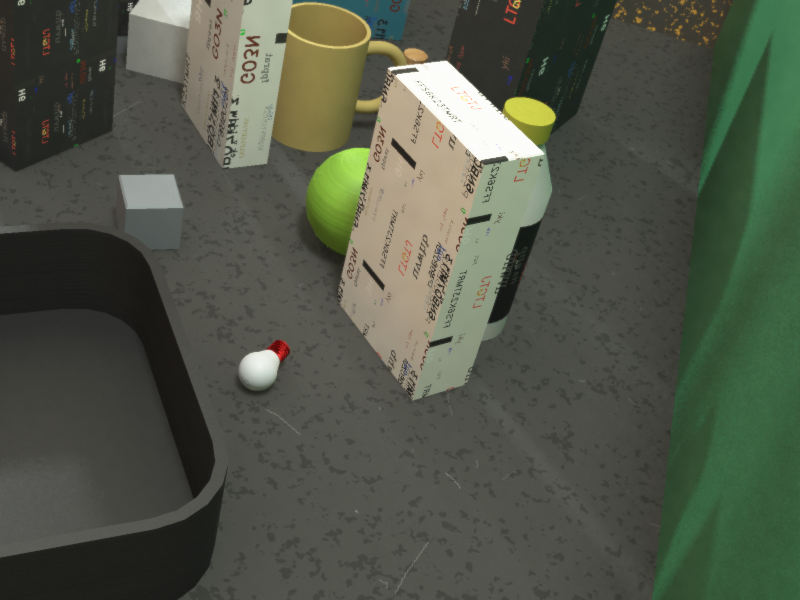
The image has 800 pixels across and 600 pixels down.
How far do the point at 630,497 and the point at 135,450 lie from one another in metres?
0.279

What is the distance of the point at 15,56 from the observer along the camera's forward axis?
0.711 m

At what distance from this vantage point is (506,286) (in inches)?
27.81

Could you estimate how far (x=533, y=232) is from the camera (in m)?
0.686

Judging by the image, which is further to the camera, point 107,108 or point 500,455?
point 107,108

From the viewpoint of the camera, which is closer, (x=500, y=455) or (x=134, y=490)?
(x=134, y=490)

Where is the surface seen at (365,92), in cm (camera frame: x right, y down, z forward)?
(-2.8, -17.1, 94.2)

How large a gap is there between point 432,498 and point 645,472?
136 millimetres

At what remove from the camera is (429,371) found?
2.187 ft

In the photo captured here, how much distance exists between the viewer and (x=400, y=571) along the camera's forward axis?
0.582m

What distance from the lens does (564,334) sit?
2.477ft

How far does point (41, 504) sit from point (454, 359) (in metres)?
0.244

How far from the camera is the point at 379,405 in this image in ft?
2.197

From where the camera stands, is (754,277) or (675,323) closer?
(754,277)

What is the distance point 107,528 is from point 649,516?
0.310 meters

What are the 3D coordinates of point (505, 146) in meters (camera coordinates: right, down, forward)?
(0.054, -0.079, 0.587)

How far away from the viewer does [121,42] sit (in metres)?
0.903
